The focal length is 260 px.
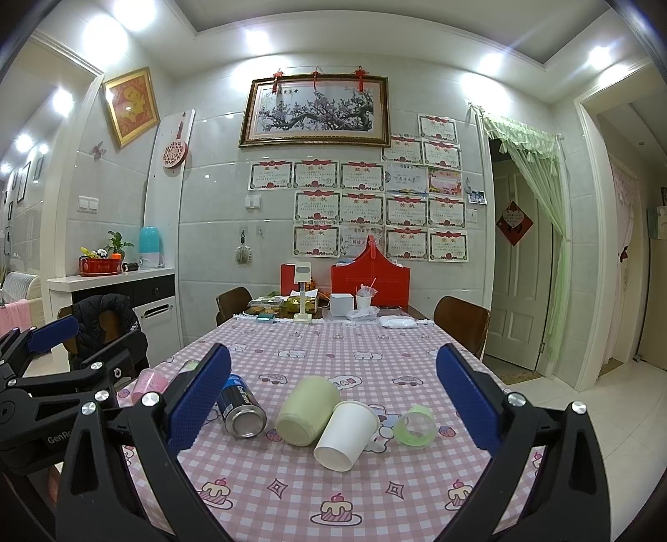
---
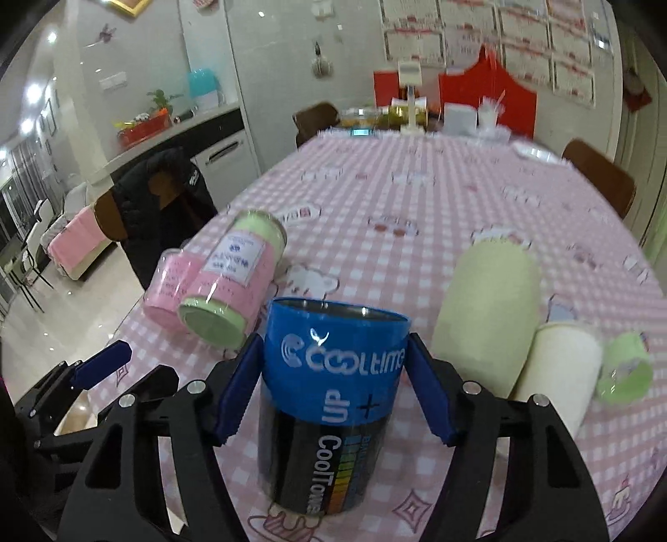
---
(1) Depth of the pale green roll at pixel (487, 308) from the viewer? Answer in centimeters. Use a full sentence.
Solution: The pale green roll at pixel (487, 308) has a depth from the camera of 13.6 cm.
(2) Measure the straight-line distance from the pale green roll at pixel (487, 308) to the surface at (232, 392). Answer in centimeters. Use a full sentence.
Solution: Measured in 3D, the distance from the pale green roll at pixel (487, 308) to the surface at (232, 392) is 14.4 cm.
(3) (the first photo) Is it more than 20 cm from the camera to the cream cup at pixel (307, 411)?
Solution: yep
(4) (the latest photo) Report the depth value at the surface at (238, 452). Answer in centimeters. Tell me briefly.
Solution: The surface at (238, 452) is at a depth of 15.1 cm.
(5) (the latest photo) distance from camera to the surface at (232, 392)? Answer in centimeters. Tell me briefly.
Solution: The camera depth at the surface at (232, 392) is 7.7 cm.
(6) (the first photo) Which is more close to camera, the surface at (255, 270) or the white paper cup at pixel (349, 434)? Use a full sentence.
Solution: Of the surface at (255, 270) and the white paper cup at pixel (349, 434), nearest the camera position is the white paper cup at pixel (349, 434).
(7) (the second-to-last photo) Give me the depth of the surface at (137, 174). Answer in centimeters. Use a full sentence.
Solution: Measured from the camera, the surface at (137, 174) is 137.7 cm away.
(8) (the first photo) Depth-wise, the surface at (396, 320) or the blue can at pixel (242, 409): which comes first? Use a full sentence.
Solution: Between the surface at (396, 320) and the blue can at pixel (242, 409), the one closer to the camera is the blue can at pixel (242, 409).
